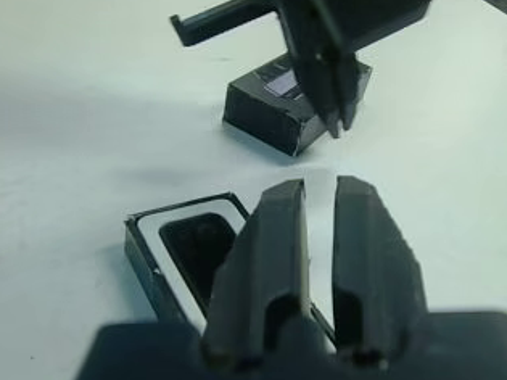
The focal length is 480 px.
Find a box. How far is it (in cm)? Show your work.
Location: (266, 105)
Edges: (248, 72), (290, 155)
Apparent size = √((290 − 248)² + (155 − 72)²) = 93 px
Actual size ≈ 5.8 cm
Depth = focal length × actual size / apparent size = 480 × 5.8 / 93 = 29.9 cm
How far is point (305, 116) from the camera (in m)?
0.277
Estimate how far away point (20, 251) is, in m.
0.193
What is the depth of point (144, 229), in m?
0.190
